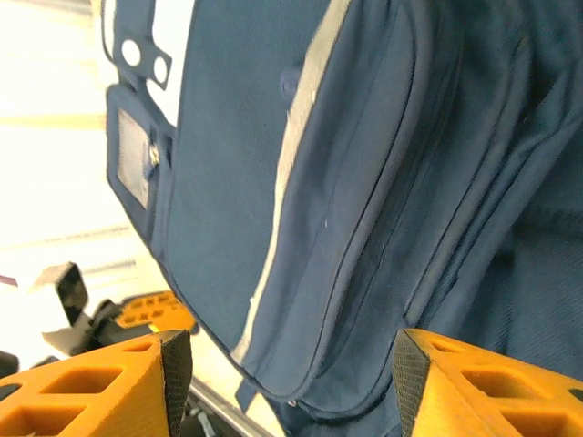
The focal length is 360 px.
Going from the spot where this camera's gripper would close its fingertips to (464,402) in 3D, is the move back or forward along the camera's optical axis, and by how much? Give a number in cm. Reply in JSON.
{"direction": "back", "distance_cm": 3.5}

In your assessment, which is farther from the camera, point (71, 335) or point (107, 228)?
point (107, 228)

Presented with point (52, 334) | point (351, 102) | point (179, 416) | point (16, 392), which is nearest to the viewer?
point (16, 392)

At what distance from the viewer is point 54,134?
64.9cm

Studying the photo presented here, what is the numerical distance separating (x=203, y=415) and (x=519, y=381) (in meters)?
0.527

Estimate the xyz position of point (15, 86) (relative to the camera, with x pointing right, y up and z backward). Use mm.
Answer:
(-488, 231, -619)

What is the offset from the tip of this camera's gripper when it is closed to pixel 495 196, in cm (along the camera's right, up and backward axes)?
(6.7, 4.3, -2.6)

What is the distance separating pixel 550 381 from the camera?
2.55 inches

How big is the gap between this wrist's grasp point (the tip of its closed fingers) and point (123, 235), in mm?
734

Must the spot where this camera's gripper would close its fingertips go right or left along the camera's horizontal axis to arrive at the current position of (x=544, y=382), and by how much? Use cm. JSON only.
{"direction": "right", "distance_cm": 4.5}

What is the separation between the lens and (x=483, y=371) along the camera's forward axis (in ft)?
0.232

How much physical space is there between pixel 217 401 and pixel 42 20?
0.728 metres

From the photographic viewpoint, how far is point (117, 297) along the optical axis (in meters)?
0.726

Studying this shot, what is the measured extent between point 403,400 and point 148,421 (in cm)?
5.9

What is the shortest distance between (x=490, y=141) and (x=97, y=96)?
76.3 cm

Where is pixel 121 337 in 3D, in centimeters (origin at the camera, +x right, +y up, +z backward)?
(-14.1, -9.8, -29.0)

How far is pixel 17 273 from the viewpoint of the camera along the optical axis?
0.629 meters

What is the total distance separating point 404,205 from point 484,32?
64 mm

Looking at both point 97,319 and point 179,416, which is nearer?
point 179,416

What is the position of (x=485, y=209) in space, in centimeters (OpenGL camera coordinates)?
(6.6, 0.3, -12.2)

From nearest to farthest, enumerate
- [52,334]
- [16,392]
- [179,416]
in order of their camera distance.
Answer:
[16,392]
[179,416]
[52,334]

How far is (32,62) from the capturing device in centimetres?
63.5

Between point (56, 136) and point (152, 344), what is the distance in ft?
2.371

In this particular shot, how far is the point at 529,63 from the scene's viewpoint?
10.7 centimetres

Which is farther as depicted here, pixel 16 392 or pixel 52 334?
pixel 52 334

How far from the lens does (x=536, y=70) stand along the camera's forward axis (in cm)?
10.7

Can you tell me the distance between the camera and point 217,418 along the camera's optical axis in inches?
18.96
